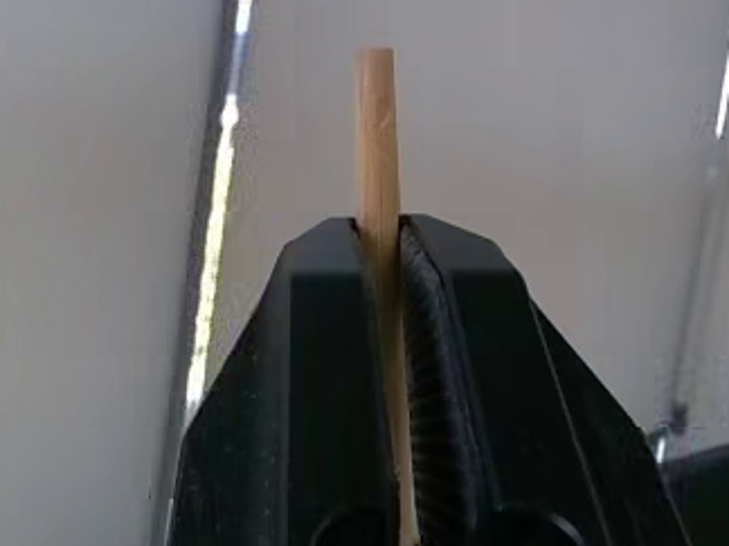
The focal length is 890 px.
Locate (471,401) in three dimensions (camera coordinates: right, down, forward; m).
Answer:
(0.008, 0.009, 0.069)

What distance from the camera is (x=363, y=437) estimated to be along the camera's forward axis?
6.5cm

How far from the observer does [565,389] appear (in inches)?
2.87

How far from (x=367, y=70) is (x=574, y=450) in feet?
0.184

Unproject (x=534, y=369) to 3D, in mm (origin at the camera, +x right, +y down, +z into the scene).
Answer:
(13, 7, 71)

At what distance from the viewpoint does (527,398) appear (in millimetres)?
69

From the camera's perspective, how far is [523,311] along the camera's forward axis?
7.6 centimetres

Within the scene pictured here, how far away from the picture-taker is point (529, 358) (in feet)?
0.237

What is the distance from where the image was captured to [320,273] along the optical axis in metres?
0.078

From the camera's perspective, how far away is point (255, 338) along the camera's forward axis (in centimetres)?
7.4

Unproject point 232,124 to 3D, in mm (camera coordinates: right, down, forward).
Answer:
(-119, -136, 791)

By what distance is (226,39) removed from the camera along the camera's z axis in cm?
76.2

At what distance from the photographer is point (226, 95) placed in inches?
30.58
